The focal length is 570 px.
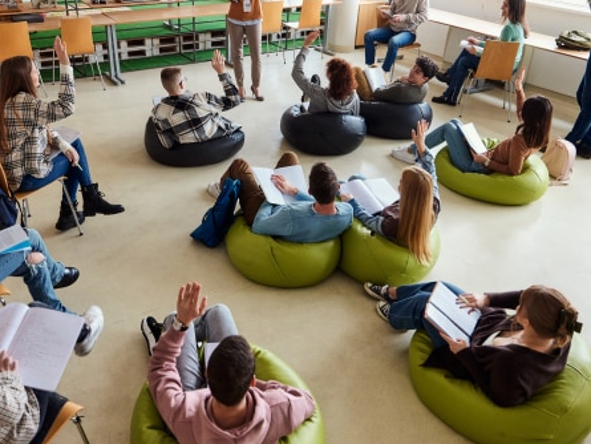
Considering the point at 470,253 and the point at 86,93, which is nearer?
the point at 470,253

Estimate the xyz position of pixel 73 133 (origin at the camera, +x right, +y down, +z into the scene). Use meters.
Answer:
(-1.50, -0.59, 3.72)

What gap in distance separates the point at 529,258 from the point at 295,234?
172 cm

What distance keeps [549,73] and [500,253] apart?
391cm

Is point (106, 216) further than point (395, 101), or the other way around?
point (395, 101)

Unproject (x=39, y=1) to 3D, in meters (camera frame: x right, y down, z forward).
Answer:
(-3.17, -2.72, 6.78)

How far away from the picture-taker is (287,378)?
2.45 meters

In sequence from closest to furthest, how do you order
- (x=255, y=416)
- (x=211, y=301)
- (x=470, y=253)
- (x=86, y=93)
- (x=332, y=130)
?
(x=255, y=416), (x=211, y=301), (x=470, y=253), (x=332, y=130), (x=86, y=93)

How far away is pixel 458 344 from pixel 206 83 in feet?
17.1

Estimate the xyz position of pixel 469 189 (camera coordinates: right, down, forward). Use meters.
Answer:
(1.40, -0.26, 4.67)

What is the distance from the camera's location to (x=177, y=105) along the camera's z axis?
14.9ft

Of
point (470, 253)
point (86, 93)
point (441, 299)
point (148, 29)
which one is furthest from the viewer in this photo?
point (148, 29)

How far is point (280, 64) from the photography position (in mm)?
7897

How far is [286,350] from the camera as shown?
9.95ft

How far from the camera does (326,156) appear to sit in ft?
17.3

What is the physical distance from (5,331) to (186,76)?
5427 millimetres

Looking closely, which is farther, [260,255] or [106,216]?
[106,216]

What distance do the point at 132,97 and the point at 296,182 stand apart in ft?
11.5

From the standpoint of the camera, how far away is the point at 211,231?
3.74 meters

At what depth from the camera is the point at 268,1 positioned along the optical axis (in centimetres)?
708

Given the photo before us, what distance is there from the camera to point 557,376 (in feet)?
8.29

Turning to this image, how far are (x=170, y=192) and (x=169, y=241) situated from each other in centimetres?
73

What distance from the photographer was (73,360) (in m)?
2.85
